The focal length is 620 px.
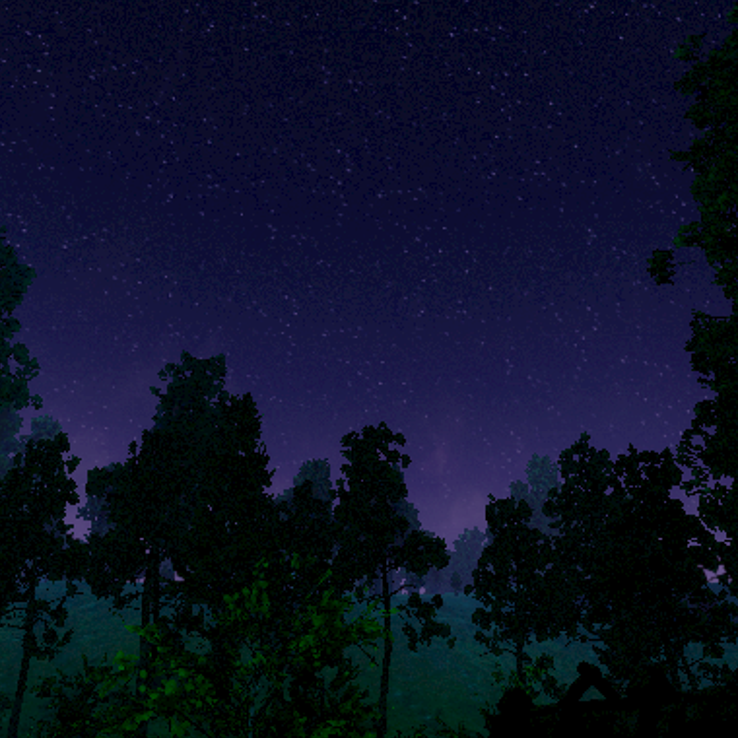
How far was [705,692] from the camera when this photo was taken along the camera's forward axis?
220 inches

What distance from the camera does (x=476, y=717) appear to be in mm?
65876

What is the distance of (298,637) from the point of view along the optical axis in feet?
76.4

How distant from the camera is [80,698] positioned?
1662 inches

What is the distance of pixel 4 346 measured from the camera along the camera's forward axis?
2890 inches

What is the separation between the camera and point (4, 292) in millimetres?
70871

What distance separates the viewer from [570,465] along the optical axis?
5882cm

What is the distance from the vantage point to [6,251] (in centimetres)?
7210

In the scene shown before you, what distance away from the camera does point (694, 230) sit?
42467 mm
